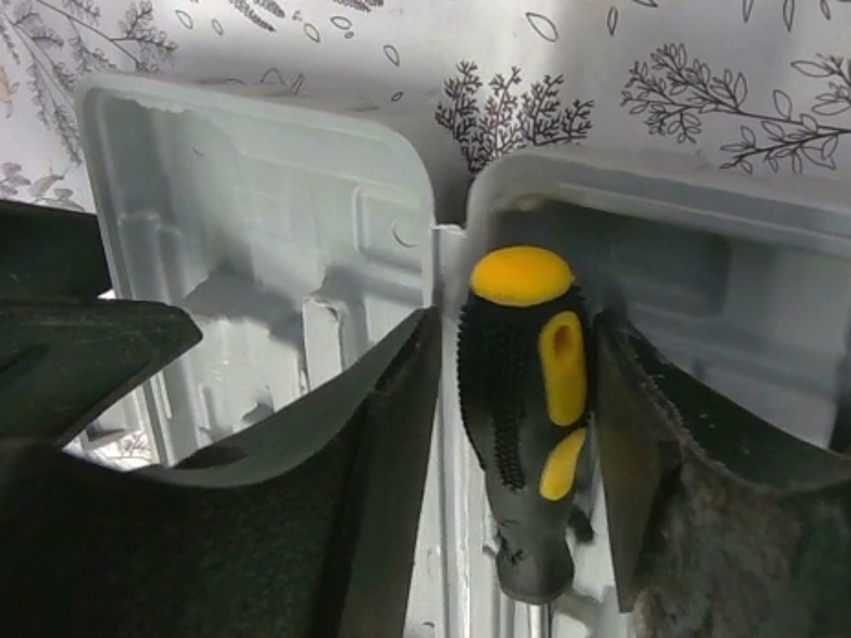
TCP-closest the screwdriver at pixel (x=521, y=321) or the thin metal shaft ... screwdriver
